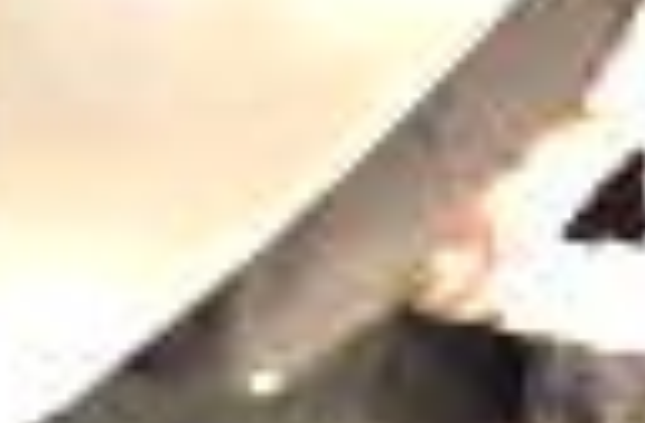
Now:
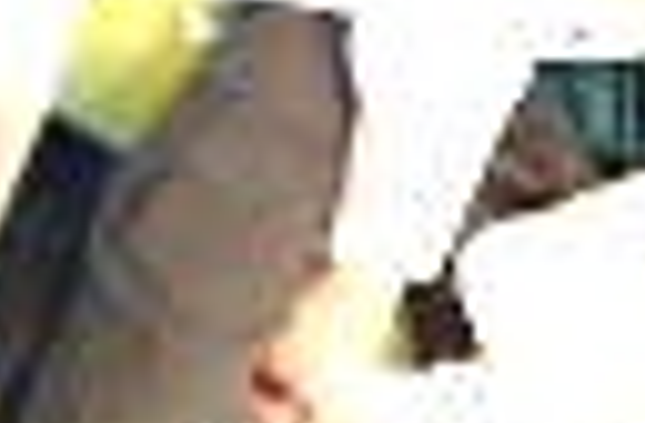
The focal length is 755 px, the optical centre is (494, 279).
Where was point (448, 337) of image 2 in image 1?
[621, 217]
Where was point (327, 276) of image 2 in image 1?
[576, 122]
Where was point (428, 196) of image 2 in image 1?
out of view
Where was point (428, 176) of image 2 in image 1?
out of view
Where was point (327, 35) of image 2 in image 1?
out of view
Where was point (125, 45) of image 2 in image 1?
out of view
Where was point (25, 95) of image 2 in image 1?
out of view
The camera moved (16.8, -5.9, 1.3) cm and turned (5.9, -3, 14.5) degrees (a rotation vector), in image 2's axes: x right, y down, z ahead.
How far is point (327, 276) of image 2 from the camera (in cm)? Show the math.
Same point in image 1: (576, 122)
Lens distortion: small
Without the rotation = (576, 122) rotated by (-5.9, 3, -14.5) degrees = (582, 180)
Parallax in x = 582 - 327 = 255 px
Pixels from centre = 582 - 494 = 88 px
Depth = (focal length * move right - pixels from centre * move ahead) / parallax = (755 * 16.8 - 88 * 1.3) / 255 = (12684 - 114.4) / 255 = 12569.6 / 255 = 49.3 cm
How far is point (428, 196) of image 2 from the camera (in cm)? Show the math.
Same point in image 1: out of view, so can't triangulate
Estimated depth: about 48.1 cm
